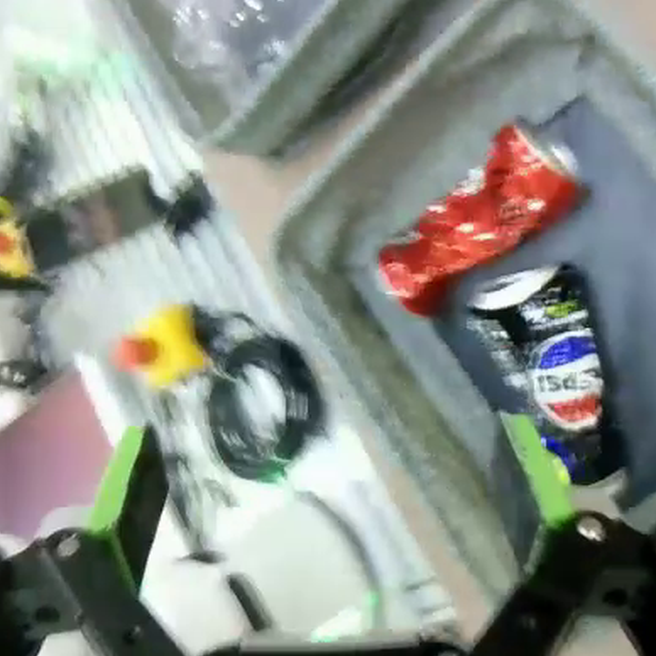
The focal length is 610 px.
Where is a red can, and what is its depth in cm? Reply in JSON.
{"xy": [523, 188], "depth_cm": 29.8}
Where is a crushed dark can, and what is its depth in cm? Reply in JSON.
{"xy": [531, 318], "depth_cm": 29.2}
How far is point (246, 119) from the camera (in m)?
0.355
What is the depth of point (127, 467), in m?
0.122
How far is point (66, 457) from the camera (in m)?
0.766
